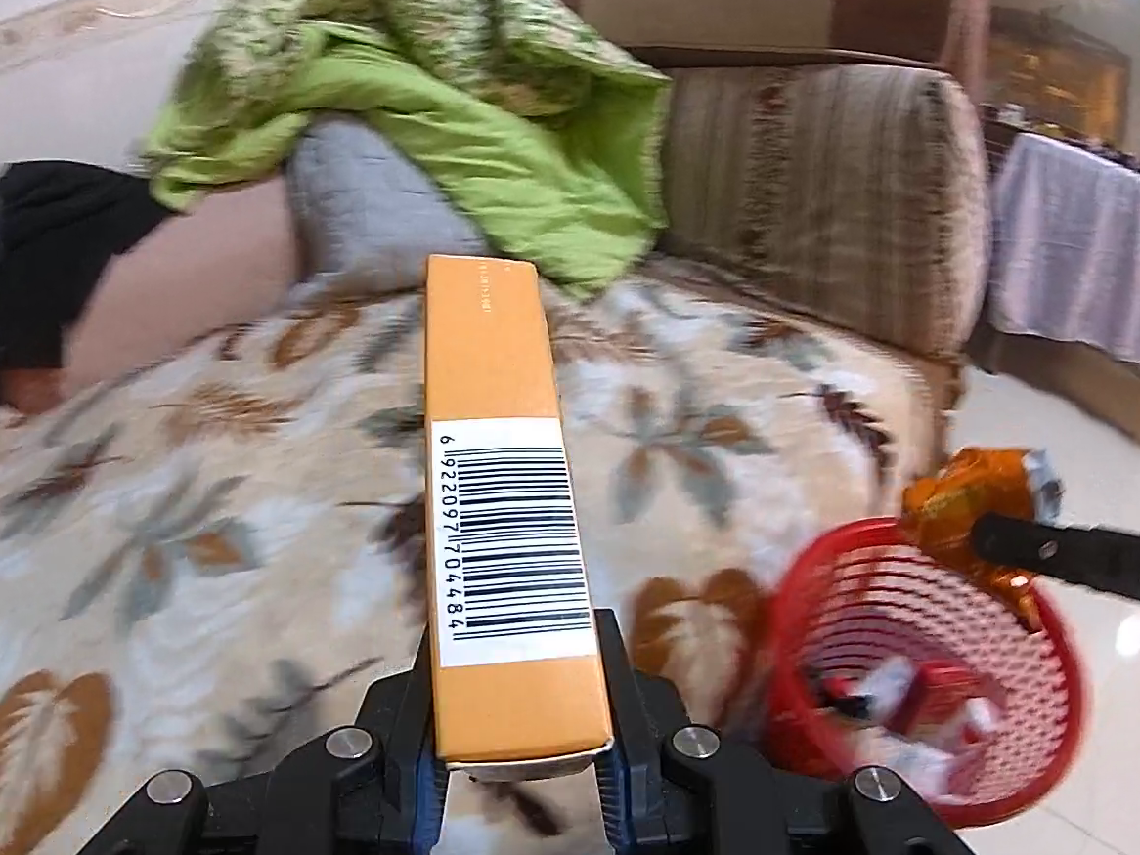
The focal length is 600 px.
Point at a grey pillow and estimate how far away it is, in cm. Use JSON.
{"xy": [370, 203], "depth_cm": 68.8}
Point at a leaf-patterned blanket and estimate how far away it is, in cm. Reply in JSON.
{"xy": [135, 526], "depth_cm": 37.2}
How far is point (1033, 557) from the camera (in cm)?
15.4
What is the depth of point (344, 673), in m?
0.272
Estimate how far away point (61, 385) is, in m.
0.595
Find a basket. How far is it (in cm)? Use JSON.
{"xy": [917, 682], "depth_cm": 30.9}
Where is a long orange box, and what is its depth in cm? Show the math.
Pixel: (502, 496)
Edges: (427, 520), (574, 511)
Span in the image = √((574 - 427)² + (520 - 511)²) = 147 px
Real span ≈ 2.3 cm
Distance from the camera = focal length · real span / span in the image = 600 · 2.3 / 147 = 9.4 cm
